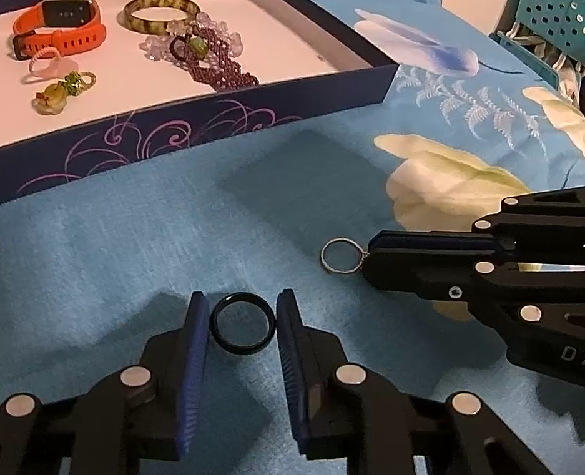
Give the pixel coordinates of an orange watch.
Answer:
[59, 28]

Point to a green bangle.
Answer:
[162, 12]

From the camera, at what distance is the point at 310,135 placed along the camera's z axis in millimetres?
207

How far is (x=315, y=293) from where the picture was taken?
0.150 meters

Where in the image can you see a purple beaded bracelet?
[221,65]

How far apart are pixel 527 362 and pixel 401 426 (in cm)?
5.9

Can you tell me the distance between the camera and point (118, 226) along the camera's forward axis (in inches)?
5.65

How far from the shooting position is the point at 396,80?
0.910ft

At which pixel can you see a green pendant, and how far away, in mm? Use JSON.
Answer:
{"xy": [56, 97], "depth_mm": 163}

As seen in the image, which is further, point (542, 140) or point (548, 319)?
point (542, 140)

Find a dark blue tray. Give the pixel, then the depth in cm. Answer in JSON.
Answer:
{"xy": [137, 140], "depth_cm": 15.4}

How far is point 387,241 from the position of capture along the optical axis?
6.01 inches

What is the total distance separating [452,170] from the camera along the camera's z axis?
0.729 ft

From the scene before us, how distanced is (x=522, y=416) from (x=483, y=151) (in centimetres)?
18.0

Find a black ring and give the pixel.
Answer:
(243, 321)

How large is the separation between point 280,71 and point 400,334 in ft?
0.598

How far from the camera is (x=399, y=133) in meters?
0.232

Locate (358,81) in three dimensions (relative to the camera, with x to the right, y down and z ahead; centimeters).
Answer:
(4.1, -9.1, 21.4)

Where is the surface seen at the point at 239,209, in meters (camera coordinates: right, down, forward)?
(-0.023, -0.012, 0.165)

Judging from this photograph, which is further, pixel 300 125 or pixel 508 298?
pixel 300 125

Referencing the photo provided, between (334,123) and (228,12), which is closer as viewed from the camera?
(334,123)

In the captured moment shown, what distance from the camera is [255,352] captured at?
0.127 metres

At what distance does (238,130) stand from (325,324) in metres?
0.107
